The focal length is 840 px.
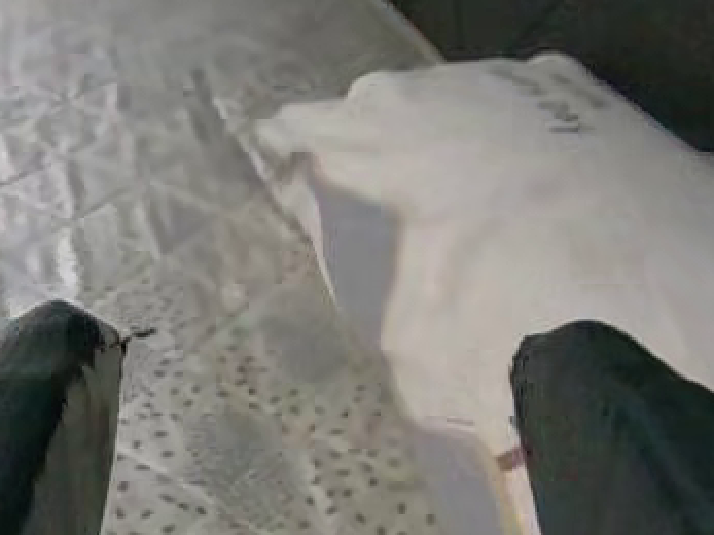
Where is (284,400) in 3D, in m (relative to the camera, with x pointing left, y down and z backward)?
(0.055, 0.101, -0.633)

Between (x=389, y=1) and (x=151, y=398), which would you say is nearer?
(x=151, y=398)

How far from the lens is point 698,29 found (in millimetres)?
767

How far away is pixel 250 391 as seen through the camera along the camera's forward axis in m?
0.633

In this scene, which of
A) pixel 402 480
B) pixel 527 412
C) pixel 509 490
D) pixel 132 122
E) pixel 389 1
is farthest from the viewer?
pixel 389 1

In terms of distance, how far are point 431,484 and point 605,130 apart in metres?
0.316

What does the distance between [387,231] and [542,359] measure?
52.3 centimetres

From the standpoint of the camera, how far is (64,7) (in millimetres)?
1203

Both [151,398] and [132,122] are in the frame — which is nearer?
[151,398]

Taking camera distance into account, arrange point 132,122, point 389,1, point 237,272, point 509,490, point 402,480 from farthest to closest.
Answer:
1. point 389,1
2. point 132,122
3. point 237,272
4. point 402,480
5. point 509,490

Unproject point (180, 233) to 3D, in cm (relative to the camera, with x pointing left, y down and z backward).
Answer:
(16.8, -3.2, -78.3)

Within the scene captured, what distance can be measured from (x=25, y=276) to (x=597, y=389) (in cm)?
68.4

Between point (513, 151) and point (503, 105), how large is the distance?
0.087 meters

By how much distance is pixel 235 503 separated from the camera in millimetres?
545

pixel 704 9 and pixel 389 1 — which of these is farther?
pixel 389 1

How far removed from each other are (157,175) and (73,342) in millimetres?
808

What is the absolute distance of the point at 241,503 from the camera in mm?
547

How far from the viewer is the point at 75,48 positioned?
1.094 meters

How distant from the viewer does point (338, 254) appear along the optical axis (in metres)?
0.673

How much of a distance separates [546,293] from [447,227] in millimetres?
104

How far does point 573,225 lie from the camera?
55.7 cm

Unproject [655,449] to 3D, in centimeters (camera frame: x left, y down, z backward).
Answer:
(-2.6, 1.6, -7.6)

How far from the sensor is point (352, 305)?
0.651 m
